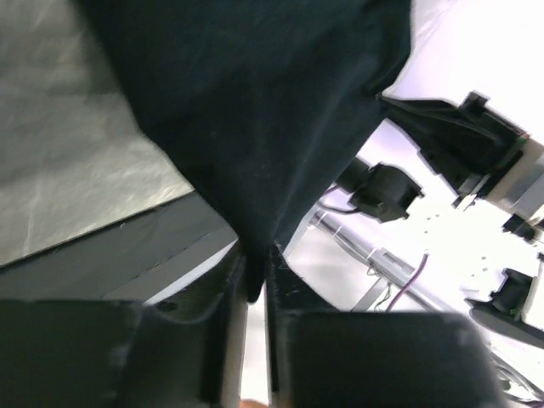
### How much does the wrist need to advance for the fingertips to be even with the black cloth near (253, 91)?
10.0 centimeters from the fingertips.

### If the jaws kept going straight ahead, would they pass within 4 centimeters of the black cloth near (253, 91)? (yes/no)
yes

